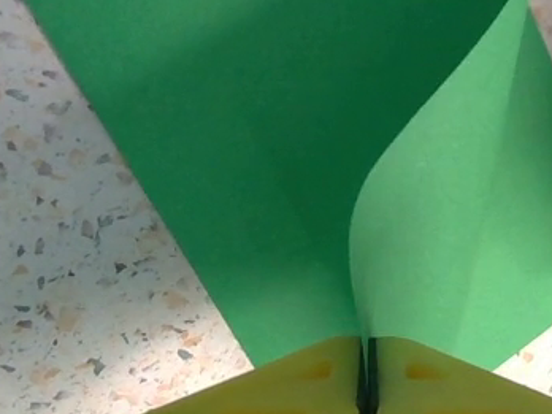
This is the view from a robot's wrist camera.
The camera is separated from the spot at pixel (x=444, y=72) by 137 mm.
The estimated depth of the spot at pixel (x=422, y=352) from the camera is 82 mm.
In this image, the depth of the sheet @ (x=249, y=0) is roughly 127 mm.
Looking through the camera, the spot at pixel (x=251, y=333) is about 138 mm away.
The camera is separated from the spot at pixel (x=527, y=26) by 139 mm.
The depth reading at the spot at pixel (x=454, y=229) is 137 mm.
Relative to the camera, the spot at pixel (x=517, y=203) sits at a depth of 147 mm.
